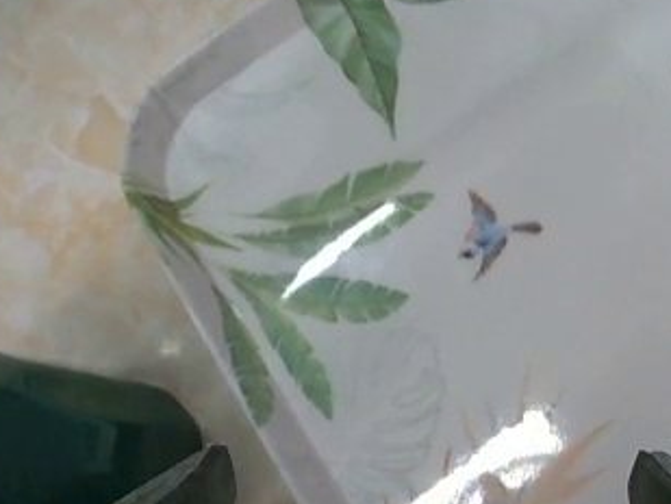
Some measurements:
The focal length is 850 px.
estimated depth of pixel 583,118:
12.4 inches
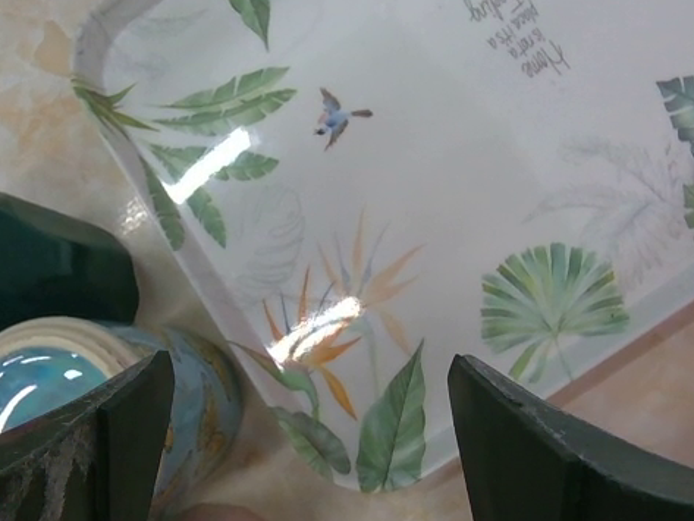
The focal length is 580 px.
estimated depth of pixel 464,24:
12.3 inches
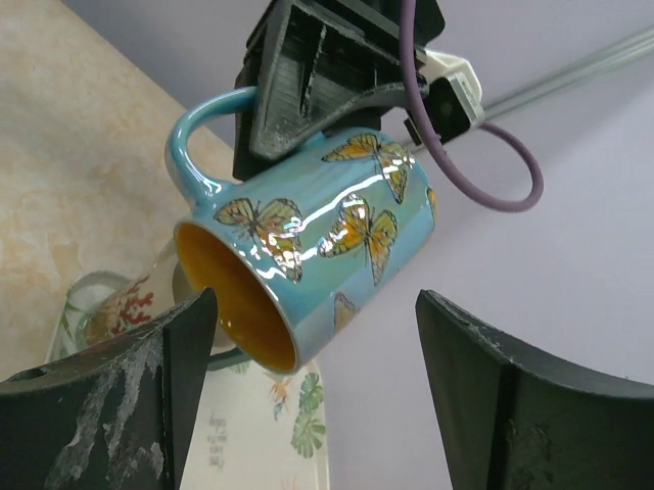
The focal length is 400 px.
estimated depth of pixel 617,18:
25.6 inches
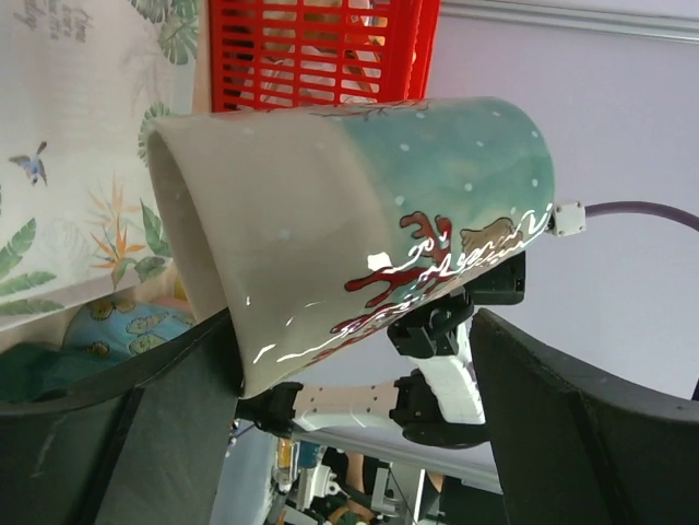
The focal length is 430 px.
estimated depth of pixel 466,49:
33.8 inches
